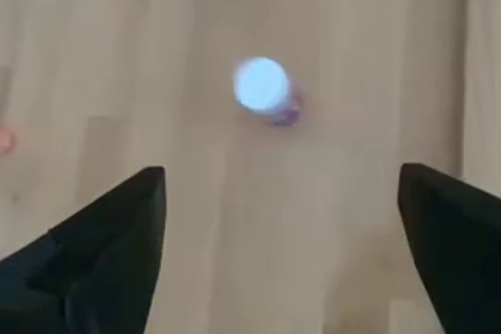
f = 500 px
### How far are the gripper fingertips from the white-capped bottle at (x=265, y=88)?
It's 245 millimetres.

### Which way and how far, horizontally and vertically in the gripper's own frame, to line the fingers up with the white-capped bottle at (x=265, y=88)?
Move the gripper 9 millimetres to the right and 56 millimetres down.

